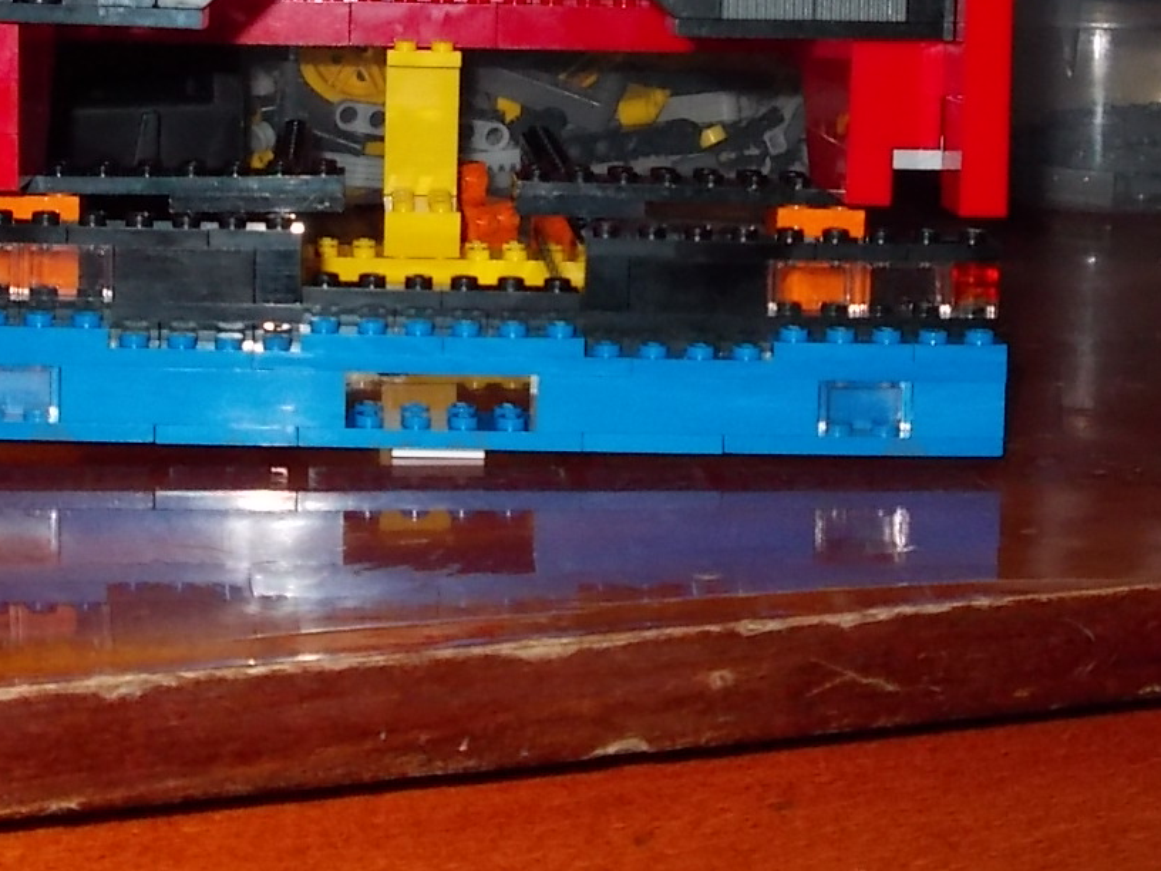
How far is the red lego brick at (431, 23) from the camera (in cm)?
62.4
